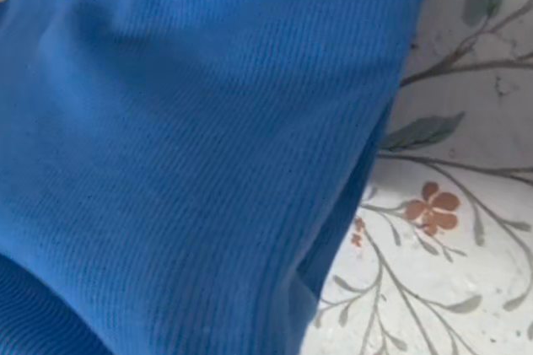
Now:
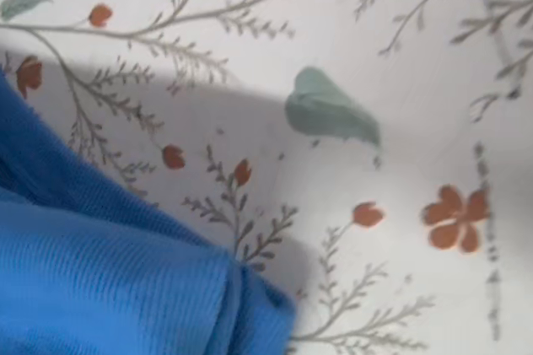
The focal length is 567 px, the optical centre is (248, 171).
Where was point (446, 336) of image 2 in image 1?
out of view
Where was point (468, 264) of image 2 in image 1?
out of view
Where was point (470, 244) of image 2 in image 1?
out of view
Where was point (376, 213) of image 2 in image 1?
out of view
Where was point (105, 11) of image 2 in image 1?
out of view
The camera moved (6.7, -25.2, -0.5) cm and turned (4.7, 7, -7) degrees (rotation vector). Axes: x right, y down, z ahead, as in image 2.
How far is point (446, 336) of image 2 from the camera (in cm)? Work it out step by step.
In image 1: out of view, so can't triangulate
Depth ≈ 14.6 cm
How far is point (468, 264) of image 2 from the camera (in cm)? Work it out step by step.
In image 1: out of view, so can't triangulate
Depth ≈ 14.4 cm
